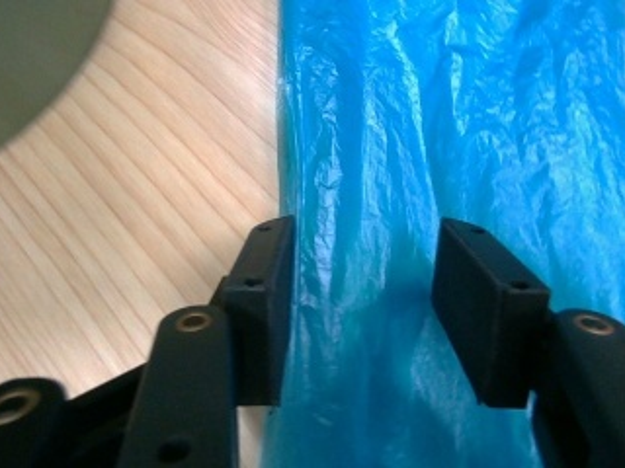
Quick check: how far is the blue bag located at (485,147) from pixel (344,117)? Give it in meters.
The distance is about 0.041 m.

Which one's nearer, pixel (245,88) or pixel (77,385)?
It looks like pixel (77,385) is nearer.

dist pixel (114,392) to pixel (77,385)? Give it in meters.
They're about 0.053 m apart.

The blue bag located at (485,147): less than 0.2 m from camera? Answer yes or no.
yes

